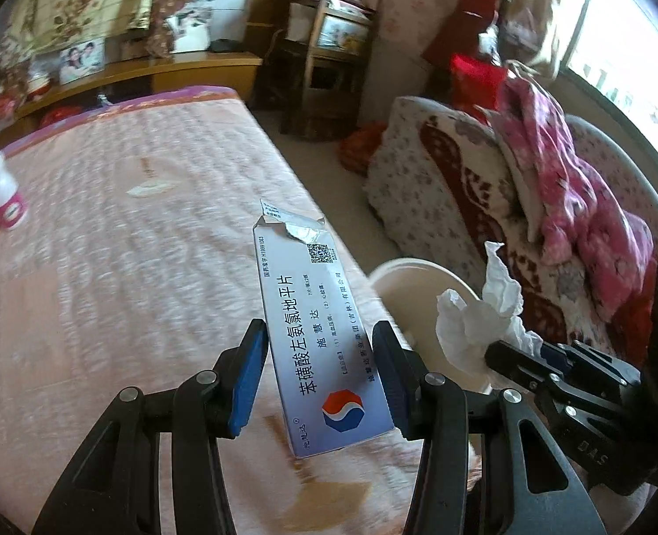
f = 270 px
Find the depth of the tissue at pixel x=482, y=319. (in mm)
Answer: 138
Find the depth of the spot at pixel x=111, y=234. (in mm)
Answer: 224
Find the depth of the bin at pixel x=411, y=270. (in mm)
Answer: 448
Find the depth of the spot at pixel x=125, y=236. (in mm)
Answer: 228
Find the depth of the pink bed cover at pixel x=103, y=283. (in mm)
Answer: 191
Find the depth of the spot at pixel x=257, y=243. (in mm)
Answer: 127
